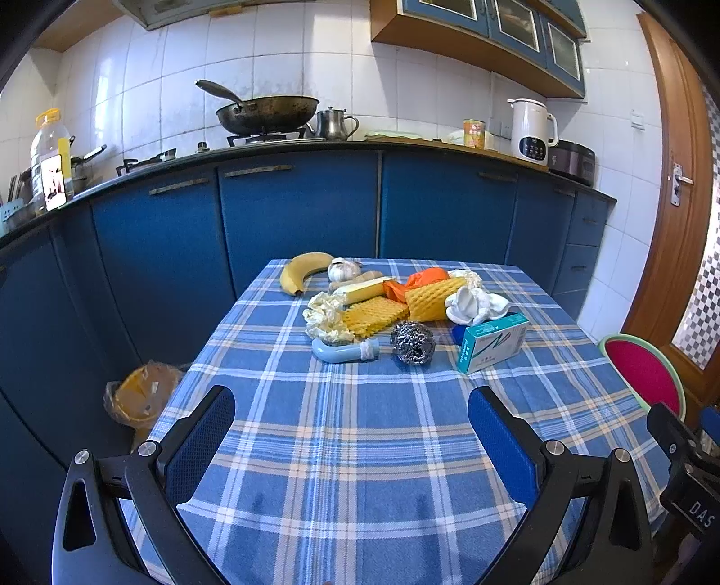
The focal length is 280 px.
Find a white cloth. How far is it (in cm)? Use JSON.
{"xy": [323, 313], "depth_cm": 30.3}
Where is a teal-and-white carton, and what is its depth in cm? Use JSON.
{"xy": [491, 342], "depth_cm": 26.0}
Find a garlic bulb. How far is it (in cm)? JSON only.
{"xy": [341, 269], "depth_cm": 44.2}
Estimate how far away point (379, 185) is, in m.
0.633
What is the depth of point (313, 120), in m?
0.880
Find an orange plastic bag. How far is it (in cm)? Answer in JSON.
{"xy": [431, 273], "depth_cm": 37.9}
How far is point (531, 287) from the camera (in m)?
0.461
